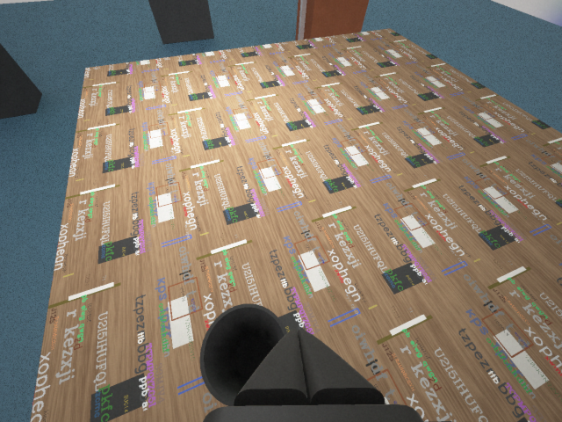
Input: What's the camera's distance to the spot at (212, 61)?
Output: I'd say 690 mm.
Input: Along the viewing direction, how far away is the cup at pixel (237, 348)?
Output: Close to 276 mm.
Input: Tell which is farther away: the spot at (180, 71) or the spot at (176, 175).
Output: The spot at (180, 71) is more distant.
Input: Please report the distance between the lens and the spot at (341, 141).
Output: The depth is 501 mm.
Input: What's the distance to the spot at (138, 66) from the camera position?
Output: Looks like 660 mm.
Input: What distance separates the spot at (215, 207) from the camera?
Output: Estimated at 393 mm.
